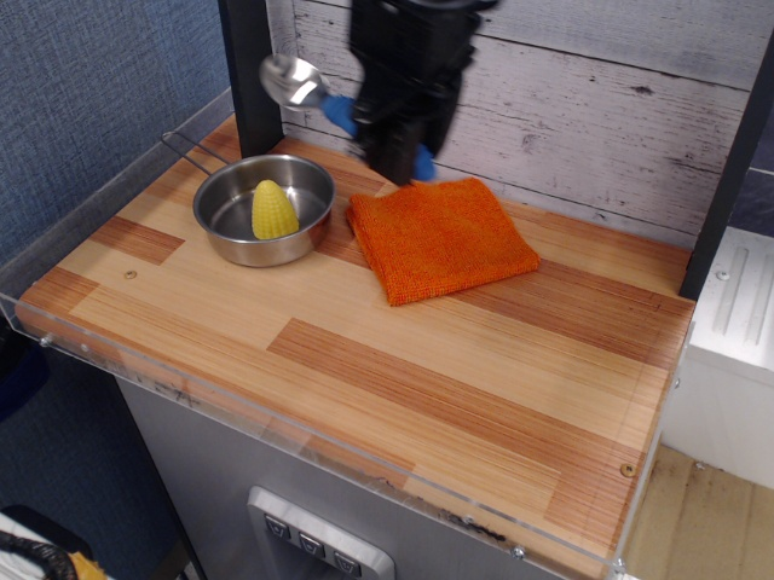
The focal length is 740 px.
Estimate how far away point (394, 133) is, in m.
0.360
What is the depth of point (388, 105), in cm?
33.7
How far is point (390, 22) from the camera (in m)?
0.334
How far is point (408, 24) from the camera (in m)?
0.329
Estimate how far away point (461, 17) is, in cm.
33.7
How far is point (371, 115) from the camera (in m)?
0.332
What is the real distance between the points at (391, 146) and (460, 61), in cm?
6.6
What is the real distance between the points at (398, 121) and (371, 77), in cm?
2.4
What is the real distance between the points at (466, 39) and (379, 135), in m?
0.072
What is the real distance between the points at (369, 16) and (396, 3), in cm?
1.9
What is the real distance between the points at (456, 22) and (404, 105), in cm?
4.5
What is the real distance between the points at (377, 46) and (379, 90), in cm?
2.3
